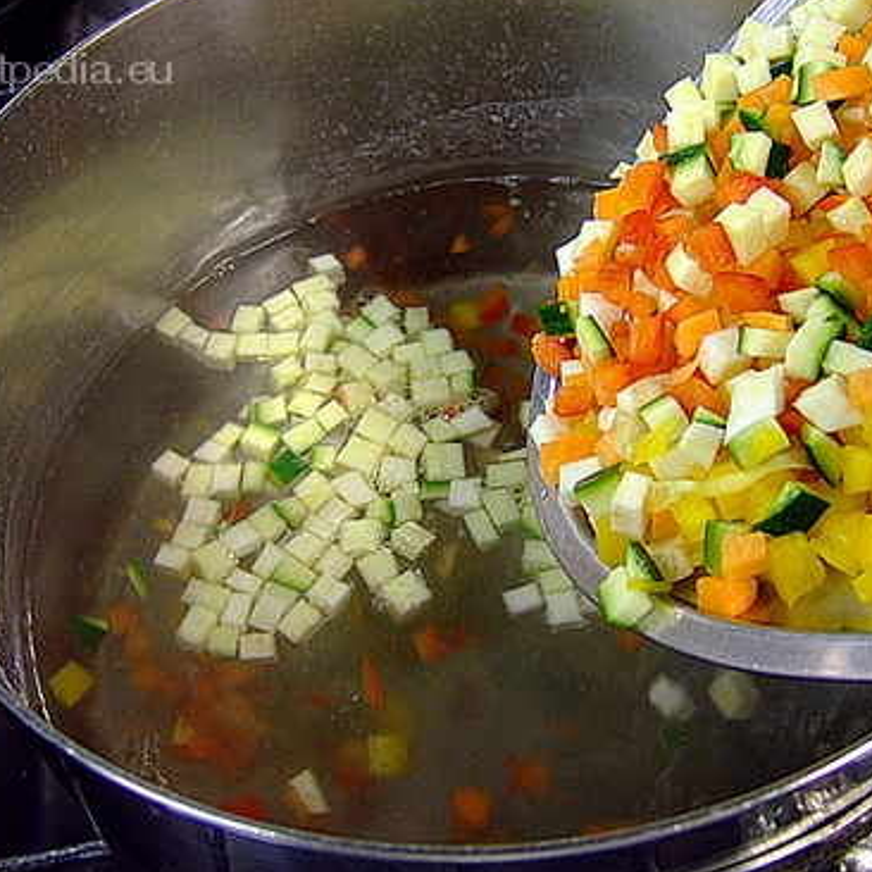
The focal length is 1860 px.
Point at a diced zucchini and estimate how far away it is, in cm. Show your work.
Position in the image: (792, 511)
Edges: (756, 530), (820, 496)
Size in pixels = √((820 - 756)² + (530 - 496)²) = 72 px
True size ≈ 1.2 cm
Depth = focal length × true size / size in pixels = 1860 × 1.2 / 72 = 31.0 cm
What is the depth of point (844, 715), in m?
0.404
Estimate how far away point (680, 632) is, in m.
0.339
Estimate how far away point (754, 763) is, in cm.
39.8
